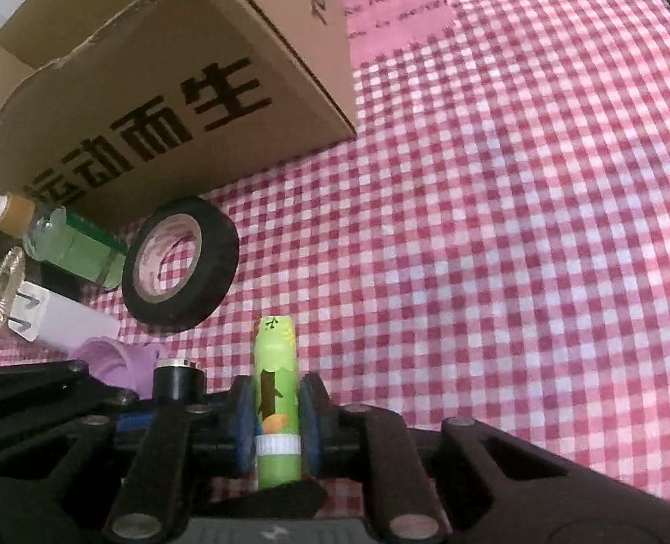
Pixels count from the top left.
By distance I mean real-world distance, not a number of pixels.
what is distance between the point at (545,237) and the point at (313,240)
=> Around 9.3 cm
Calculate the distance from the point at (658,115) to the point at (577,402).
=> Around 11.2 cm
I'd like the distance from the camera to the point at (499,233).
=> Around 16.0 cm
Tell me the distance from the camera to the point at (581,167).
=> Around 15.3 cm
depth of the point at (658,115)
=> Around 14.3 cm
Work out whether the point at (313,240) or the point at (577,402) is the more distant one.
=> The point at (313,240)
